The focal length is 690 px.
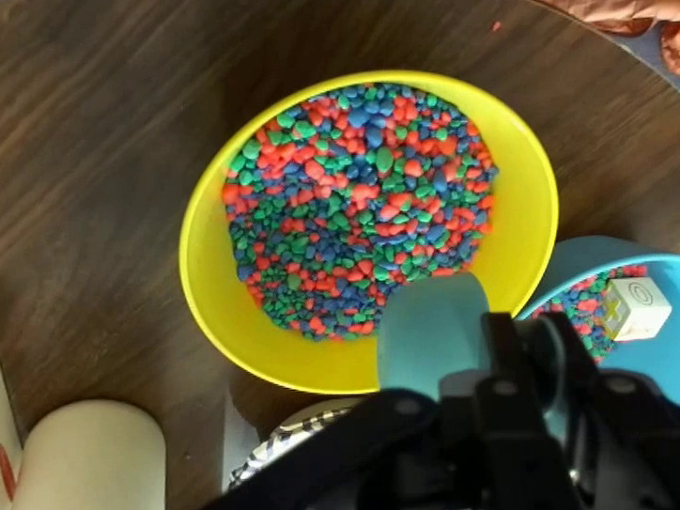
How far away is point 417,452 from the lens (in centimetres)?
11.4

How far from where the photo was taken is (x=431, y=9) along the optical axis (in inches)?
12.64

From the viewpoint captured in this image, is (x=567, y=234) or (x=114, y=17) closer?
(x=114, y=17)

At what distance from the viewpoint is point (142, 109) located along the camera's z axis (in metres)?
0.326

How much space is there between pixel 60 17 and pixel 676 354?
1.297 ft

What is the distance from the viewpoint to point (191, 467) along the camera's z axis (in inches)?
18.66

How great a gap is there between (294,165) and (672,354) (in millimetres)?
286

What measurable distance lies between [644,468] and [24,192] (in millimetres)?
315

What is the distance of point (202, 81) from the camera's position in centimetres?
32.3

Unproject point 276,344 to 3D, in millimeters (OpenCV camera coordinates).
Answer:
(-32, 46, 357)

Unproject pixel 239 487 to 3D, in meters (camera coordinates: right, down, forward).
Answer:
(-0.014, 0.033, 0.099)

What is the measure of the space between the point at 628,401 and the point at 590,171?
298mm

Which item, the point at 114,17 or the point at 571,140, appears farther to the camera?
the point at 571,140

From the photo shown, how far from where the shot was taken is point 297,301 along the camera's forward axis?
359 mm

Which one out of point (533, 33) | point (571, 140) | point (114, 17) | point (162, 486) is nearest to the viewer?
point (114, 17)

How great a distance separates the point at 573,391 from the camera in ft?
0.436

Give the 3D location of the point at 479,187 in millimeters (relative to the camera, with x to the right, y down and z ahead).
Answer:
(70, -34, 340)

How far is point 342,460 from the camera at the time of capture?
0.104m

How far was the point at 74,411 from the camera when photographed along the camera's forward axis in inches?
16.20

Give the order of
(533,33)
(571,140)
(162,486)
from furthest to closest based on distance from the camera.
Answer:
(162,486) > (571,140) > (533,33)

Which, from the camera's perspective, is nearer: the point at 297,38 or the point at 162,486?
the point at 297,38

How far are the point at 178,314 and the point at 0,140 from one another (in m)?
0.127

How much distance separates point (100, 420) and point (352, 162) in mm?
217
